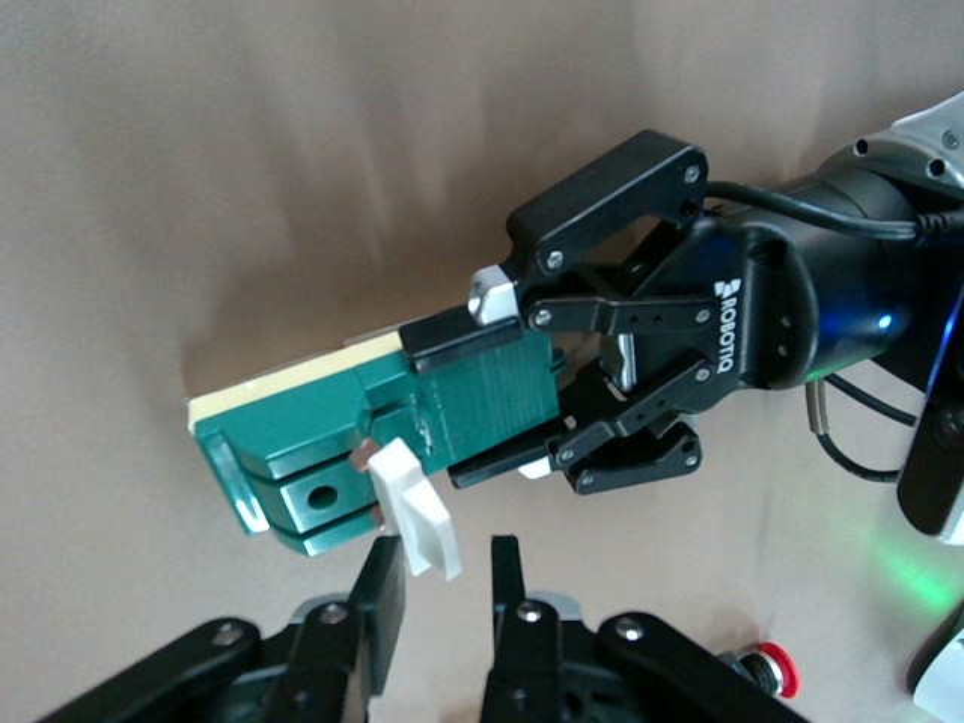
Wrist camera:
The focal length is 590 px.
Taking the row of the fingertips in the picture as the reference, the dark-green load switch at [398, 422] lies above it.
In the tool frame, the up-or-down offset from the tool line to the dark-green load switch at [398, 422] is 0.037 m up.
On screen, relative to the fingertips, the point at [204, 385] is higher.
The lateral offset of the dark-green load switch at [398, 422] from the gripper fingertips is 0.017 m left.
